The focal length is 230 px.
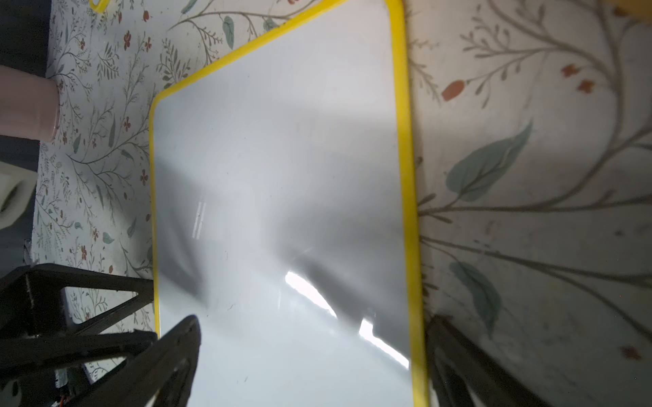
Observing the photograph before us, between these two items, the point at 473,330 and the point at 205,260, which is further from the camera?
the point at 205,260

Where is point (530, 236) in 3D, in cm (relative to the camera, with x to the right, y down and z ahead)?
(7.6, 1.2, 8.1)

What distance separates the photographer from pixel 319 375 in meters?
0.123

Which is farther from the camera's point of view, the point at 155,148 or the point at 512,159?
the point at 155,148

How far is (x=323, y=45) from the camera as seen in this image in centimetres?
12.0

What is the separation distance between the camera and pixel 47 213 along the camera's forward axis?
1.227 ft

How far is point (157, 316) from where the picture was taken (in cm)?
20.5

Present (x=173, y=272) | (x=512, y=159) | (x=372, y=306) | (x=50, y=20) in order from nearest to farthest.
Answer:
1. (x=512, y=159)
2. (x=372, y=306)
3. (x=173, y=272)
4. (x=50, y=20)

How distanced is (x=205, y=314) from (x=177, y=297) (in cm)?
3.7

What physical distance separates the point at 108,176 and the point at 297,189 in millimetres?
254

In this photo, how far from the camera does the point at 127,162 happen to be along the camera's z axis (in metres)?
0.232

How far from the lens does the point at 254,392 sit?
5.74 inches

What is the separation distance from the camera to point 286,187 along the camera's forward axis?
13.2 cm

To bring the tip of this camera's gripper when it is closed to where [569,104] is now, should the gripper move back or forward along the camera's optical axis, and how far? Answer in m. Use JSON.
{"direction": "back", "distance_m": 0.020}

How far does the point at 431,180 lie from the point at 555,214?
3.9 cm

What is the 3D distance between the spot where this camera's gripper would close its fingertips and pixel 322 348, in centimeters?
3.5

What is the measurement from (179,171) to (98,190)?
168 mm

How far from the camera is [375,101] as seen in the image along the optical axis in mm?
107

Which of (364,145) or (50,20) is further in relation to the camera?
(50,20)

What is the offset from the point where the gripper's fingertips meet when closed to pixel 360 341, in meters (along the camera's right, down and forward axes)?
(0.021, 0.014, 0.016)

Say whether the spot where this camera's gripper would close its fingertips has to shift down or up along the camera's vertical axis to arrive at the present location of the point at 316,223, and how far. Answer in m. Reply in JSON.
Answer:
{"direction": "up", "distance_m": 0.039}

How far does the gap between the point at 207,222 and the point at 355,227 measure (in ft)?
0.369

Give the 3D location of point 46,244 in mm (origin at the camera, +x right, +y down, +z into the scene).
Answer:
(-447, 69, 378)

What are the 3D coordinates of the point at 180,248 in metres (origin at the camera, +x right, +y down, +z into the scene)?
(-0.109, 0.037, 0.185)

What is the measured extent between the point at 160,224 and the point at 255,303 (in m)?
0.120

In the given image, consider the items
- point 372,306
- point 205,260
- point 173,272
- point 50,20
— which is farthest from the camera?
point 50,20

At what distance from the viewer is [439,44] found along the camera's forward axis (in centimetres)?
9.4
